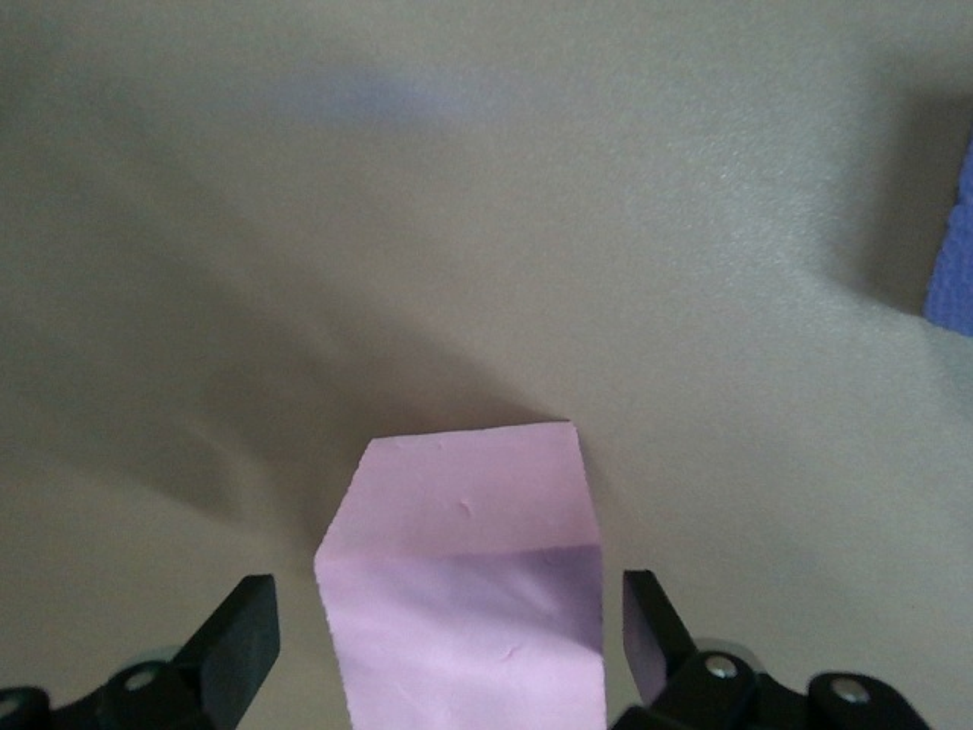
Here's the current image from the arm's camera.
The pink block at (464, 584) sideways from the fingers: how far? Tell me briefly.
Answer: 5 millimeters right or so.
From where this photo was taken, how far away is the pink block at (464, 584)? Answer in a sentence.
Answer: That's 127 millimeters.
